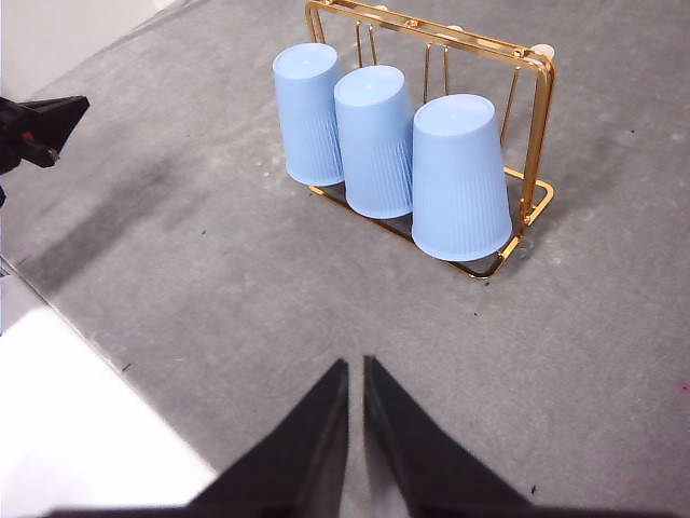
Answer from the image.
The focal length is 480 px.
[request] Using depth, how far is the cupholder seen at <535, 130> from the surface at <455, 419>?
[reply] It comes to 221 millimeters.
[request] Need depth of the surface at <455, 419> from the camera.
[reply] It's 360 millimeters away.
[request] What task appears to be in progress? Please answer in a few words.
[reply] Handling cups at a rack
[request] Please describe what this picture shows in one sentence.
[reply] Three light blue cups stand upside down at a gold-coloured wire rack on a grey surface, with dark gripper fingers at the bottom edge and another dark object at the left edge.
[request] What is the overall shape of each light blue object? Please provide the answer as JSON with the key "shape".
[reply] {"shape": "tapered cylinder"}
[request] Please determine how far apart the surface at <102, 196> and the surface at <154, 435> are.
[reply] Approximately 323 millimeters.
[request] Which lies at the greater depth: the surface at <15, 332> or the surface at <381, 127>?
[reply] The surface at <15, 332>.
